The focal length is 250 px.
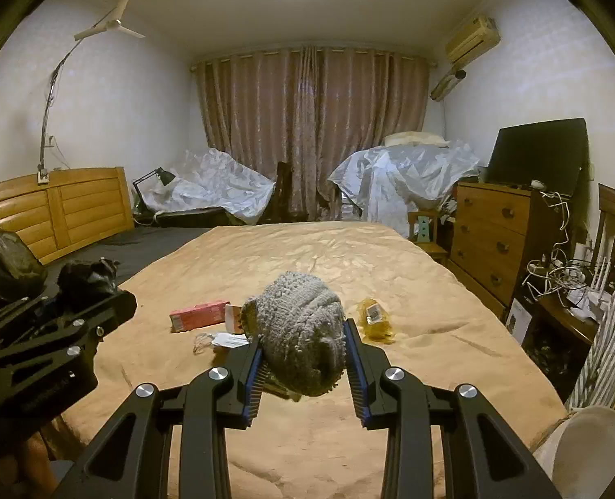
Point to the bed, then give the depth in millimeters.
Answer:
(307,453), 201 millimeters

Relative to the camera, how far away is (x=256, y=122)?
7.955 feet

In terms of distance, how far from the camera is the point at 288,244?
41.48 inches

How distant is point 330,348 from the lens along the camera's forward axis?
0.314 ft

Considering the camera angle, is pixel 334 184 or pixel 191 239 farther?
pixel 334 184

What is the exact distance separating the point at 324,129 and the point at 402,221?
1.291 metres

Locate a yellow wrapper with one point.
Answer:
(374, 319)

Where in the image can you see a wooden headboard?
(59,209)

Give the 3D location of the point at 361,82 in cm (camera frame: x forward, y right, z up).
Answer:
(225.2, 59.4, 185.4)

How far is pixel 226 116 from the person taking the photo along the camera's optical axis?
7.941ft

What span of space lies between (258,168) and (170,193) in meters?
1.055

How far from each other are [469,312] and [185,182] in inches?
87.08

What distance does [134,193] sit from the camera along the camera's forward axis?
1654 millimetres

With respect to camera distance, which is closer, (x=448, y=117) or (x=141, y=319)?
(x=141, y=319)

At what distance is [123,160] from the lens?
147.8 cm

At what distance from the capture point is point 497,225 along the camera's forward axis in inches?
42.16

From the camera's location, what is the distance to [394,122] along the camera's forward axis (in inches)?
93.49

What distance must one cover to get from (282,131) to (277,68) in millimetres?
808

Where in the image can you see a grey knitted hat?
[299,331]

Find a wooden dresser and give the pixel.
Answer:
[493, 246]

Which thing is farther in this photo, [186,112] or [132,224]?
[186,112]

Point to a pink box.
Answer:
(199, 316)

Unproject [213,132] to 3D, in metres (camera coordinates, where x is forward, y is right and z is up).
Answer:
(2.474, -1.063, 1.349)
